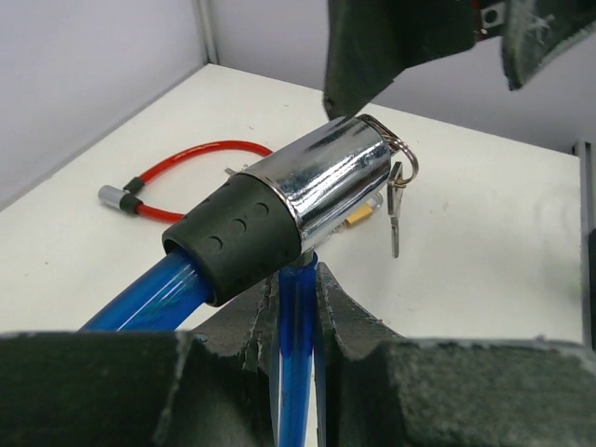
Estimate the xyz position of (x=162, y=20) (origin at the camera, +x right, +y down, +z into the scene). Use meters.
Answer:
(-0.248, -0.378, 0.659)

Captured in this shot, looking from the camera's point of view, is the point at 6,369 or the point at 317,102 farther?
the point at 317,102

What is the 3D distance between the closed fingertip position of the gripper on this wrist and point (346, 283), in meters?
0.274

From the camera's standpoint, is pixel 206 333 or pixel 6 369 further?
pixel 206 333

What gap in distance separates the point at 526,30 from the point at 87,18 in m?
0.626

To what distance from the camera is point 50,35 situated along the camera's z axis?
499mm

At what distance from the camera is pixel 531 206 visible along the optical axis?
493 mm

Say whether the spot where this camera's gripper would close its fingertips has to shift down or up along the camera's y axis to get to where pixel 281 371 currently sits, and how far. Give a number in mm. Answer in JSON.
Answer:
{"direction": "down", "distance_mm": 26}

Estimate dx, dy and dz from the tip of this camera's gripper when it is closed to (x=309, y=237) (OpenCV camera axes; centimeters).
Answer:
(0.2, -1.6, -6.6)

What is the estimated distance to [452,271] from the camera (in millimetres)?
424

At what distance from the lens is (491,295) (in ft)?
1.324

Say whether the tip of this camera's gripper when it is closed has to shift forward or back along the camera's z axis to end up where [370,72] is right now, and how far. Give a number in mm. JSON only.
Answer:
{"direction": "forward", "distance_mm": 28}

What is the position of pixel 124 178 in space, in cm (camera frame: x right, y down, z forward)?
(-25.3, -7.1, 52.7)

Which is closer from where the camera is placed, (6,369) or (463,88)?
(6,369)

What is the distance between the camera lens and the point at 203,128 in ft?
1.999

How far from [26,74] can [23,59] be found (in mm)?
18

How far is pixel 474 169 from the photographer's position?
21.29 inches

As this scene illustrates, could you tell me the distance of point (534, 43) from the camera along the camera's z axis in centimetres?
11.2

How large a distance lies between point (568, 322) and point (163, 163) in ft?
1.785

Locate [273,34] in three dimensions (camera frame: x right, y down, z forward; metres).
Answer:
(-0.049, -0.373, 0.703)

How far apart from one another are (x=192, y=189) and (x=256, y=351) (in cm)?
47.6

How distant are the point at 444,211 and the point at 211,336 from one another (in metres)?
0.465

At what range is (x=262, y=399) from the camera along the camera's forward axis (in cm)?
6.9

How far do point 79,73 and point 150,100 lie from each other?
146mm

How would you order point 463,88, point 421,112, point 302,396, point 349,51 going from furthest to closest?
point 421,112 → point 463,88 → point 349,51 → point 302,396

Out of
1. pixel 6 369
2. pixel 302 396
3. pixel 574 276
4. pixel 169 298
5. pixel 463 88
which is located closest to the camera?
pixel 6 369

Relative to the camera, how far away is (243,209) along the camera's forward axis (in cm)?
7.6
